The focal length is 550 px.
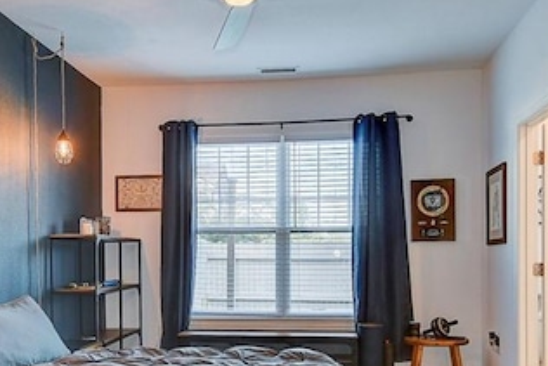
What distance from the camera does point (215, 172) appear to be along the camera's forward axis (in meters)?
5.17

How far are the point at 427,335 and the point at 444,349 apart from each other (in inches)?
13.5

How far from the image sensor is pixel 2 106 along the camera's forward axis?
366 centimetres

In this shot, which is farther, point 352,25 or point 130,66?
point 130,66

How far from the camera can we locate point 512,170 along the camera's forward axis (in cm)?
402

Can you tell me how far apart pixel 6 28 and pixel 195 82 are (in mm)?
1784

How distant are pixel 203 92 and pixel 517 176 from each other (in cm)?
282

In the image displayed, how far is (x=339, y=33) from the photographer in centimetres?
410

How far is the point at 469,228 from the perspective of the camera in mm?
4847

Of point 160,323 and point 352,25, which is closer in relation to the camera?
point 352,25

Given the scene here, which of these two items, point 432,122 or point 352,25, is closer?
point 352,25

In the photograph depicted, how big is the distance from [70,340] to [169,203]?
1451 millimetres

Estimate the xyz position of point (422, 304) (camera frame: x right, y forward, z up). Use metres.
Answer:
(1.31, 4.79, -1.08)

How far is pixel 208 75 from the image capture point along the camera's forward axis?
5.00 meters

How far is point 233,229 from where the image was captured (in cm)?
509

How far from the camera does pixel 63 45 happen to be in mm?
4255

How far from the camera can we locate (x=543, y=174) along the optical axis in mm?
3787

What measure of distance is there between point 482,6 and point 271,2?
4.47ft

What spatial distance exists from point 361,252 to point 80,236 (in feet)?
7.61

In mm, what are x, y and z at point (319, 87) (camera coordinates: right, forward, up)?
(412, 5142, 838)

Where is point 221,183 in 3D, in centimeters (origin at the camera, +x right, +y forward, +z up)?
(-49, 516, -1)
